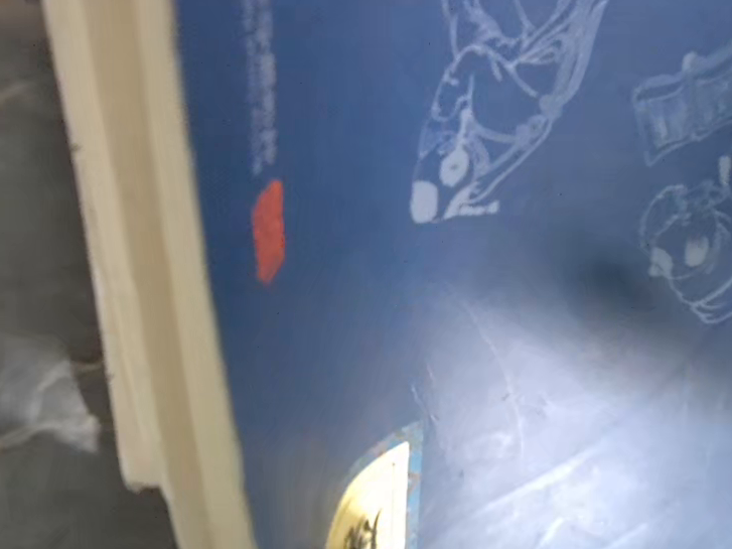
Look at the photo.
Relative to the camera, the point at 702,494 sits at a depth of 13.6 cm.
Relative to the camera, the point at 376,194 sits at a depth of 8.1 cm.
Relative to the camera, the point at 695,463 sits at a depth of 13.3 cm.
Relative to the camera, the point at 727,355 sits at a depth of 12.7 cm.
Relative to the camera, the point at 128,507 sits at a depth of 7.7 cm.
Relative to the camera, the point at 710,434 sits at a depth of 13.2 cm.
